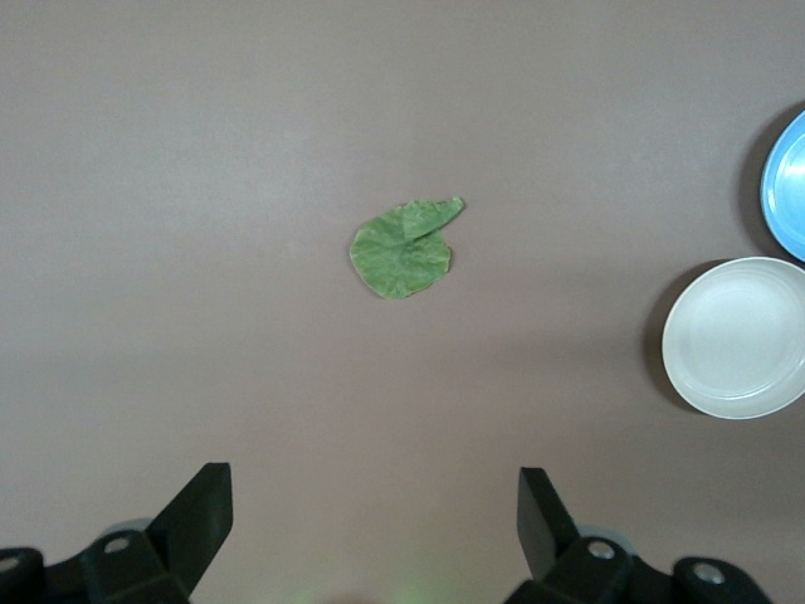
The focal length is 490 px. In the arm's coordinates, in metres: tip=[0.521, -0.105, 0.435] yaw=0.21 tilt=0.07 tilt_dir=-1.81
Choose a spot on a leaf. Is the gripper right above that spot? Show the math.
Leaf: at (398, 252)
Going straight down, the gripper lands at: (409, 303)
Error right in the image: about -0.013 m
Error up in the image: about 0.063 m
Image right, in the arm's axes = (cos(yaw), sin(yaw)) = (cos(0.21), sin(0.21)) = (0.978, 0.208)
Image up, in the arm's axes = (-sin(yaw), cos(yaw)) = (-0.208, 0.978)
Move = error right * image right + error up * image up = -0.013 * (0.978, 0.208) + 0.063 * (-0.208, 0.978) = (-0.026, 0.059) m
Goal = tip + move = (0.521, -0.105) + (-0.026, 0.059) = (0.495, -0.046) m
Distance to move = sqrt((-0.026)^2 + 0.059^2) = 0.064 m
Lined up (within 0.02 m)? 0.064 >= 0.02, so no
